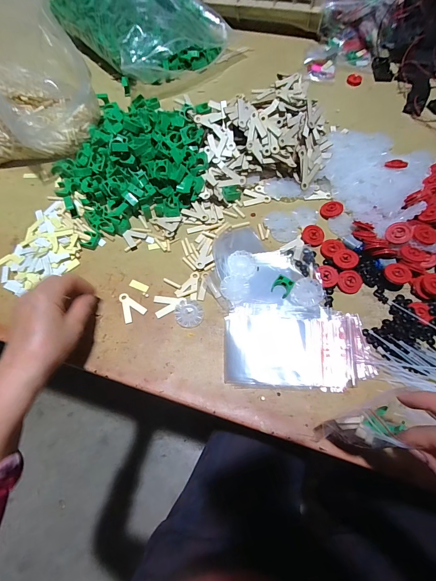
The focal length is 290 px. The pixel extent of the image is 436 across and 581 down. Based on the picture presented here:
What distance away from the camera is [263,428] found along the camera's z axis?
12.83 inches

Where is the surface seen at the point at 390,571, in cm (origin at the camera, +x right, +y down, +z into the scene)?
(24.7, 40.4, 40.3)

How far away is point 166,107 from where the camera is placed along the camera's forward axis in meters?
0.585

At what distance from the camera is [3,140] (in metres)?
0.474

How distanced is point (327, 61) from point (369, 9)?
12.8cm

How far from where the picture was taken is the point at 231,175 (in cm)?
48.5

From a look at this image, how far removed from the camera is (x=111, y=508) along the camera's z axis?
2.813ft

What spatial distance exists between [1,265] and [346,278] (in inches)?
19.50

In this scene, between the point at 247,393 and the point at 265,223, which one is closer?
the point at 247,393

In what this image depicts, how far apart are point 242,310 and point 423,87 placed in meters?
0.544

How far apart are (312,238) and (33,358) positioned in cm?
38.9

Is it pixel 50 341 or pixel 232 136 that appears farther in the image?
pixel 232 136

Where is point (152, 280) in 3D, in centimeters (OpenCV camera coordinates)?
(-9.5, -1.3, 41.5)

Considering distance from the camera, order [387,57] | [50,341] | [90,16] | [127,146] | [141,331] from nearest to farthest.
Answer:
[50,341], [141,331], [127,146], [90,16], [387,57]

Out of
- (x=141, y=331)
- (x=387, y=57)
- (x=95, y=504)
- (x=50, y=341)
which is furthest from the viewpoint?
(x=95, y=504)

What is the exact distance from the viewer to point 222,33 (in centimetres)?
62.9

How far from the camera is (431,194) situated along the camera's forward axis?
1.518 ft

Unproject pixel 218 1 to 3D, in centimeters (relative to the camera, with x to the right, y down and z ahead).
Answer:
(-0.2, -62.4, 67.4)

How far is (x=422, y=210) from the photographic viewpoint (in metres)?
0.429

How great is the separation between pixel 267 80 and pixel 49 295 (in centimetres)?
60.9

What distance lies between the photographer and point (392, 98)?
60.4cm

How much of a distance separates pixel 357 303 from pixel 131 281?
1.034 ft

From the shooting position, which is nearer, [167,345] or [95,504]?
[167,345]
